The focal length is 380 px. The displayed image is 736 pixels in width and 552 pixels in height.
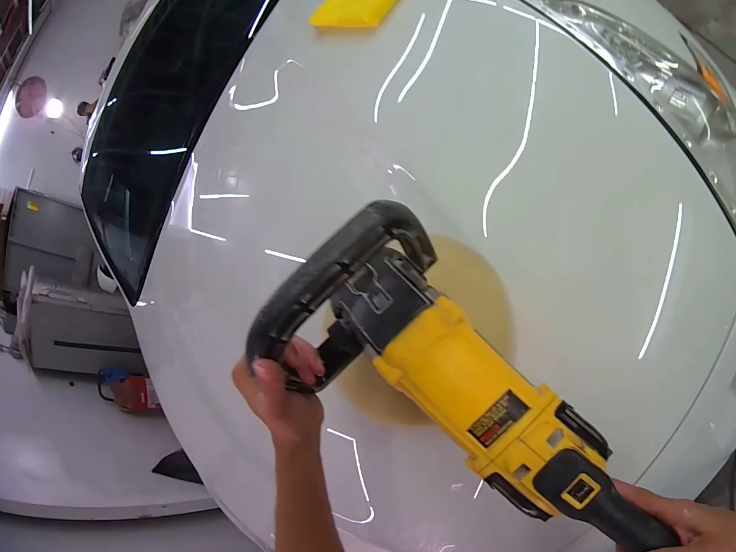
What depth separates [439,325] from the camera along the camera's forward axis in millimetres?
283

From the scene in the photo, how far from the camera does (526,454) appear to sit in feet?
0.752

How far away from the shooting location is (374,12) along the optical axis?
21.26 inches

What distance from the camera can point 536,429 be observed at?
0.236 m

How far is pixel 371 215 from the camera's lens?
254mm

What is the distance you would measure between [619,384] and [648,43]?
829 millimetres

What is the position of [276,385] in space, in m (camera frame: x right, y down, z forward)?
(-0.069, 0.078, 0.262)

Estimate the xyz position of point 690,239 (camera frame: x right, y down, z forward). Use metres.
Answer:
(0.690, -0.066, 0.602)

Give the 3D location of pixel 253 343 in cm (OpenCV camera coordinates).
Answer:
(-8.6, 4.9, 26.9)

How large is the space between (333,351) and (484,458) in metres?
0.183

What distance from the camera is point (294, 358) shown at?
316 millimetres

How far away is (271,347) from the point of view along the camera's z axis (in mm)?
265

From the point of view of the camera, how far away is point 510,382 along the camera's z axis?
26.0 centimetres

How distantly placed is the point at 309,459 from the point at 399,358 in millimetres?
144

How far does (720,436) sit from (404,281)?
58.0 cm

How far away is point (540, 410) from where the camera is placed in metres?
0.245
